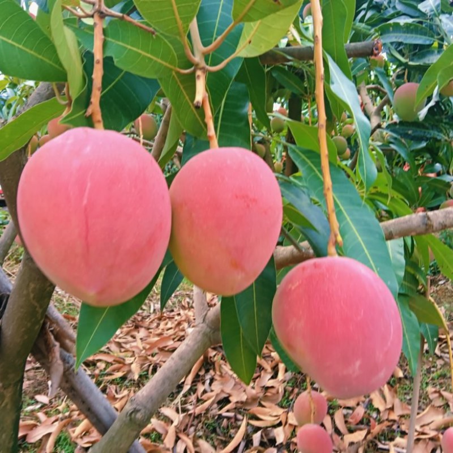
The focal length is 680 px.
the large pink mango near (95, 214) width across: 4.1 in
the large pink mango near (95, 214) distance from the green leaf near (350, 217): 11.7 in
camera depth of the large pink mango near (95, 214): 18.0 in
